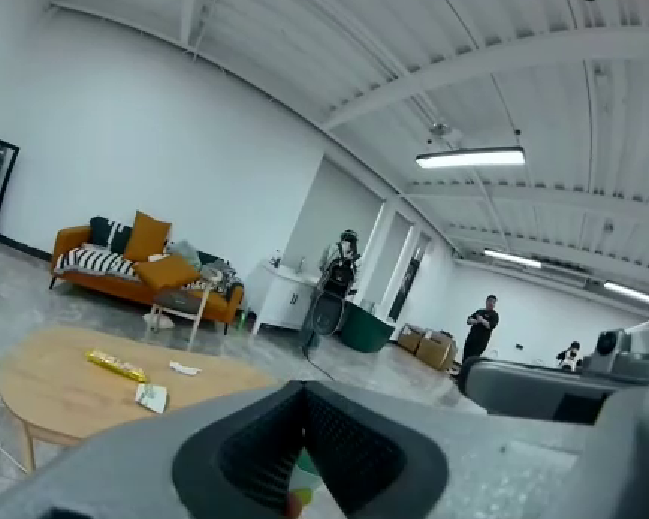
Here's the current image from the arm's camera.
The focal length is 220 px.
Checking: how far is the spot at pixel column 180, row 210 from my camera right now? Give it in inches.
It's about 83.6 in away.
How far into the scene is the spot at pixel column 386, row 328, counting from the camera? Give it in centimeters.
Its depth is about 347.6 cm.
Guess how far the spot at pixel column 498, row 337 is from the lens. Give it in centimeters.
Its depth is about 439.2 cm.
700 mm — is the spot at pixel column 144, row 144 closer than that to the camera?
No
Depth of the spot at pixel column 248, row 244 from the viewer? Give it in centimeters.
I'd say 265.7 cm.
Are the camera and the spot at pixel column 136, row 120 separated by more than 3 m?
No
